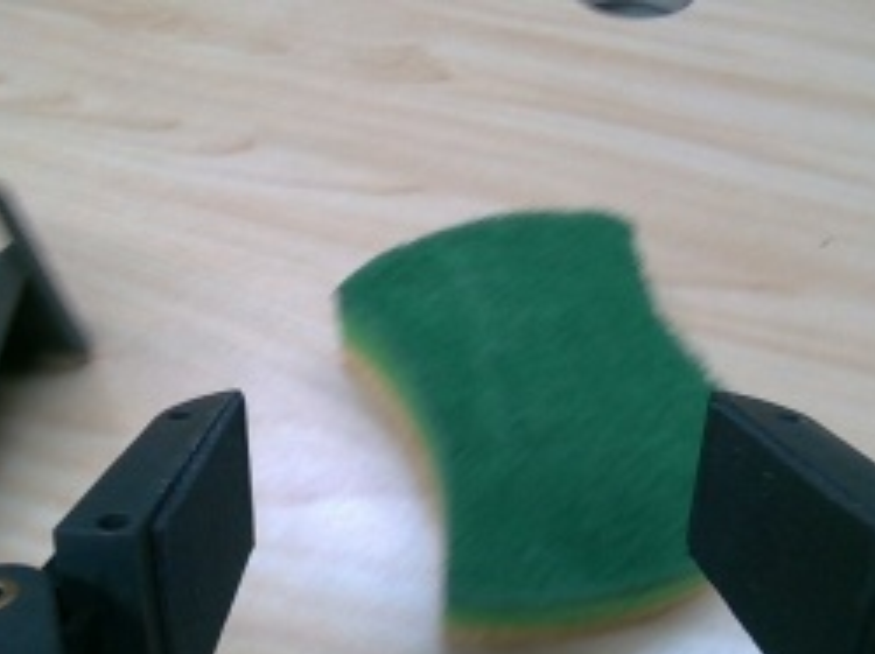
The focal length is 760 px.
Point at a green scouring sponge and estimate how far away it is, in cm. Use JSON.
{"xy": [502, 323], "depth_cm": 17.2}
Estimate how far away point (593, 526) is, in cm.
14.3
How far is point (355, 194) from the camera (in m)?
0.24
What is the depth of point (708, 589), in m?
0.16
